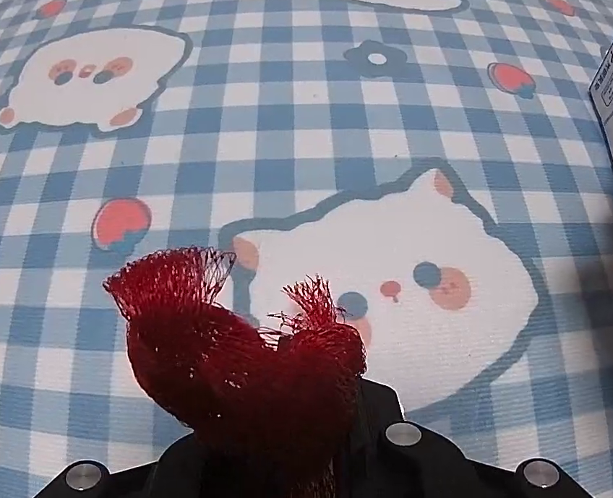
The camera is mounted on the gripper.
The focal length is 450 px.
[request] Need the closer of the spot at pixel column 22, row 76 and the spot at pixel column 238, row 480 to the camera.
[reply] spot at pixel column 238, row 480
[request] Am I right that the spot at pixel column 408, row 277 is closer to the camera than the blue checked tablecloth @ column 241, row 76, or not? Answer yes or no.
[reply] Yes
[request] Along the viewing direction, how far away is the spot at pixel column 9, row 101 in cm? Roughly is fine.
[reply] 19
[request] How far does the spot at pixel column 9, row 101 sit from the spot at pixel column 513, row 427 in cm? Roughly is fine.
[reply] 27
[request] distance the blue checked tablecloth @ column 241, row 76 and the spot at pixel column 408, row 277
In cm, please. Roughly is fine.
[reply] 12
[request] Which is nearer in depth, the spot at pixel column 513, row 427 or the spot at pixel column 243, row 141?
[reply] spot at pixel column 513, row 427
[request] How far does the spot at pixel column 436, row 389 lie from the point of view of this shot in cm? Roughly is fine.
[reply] 13
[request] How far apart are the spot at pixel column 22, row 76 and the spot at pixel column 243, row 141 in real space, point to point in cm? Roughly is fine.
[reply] 14
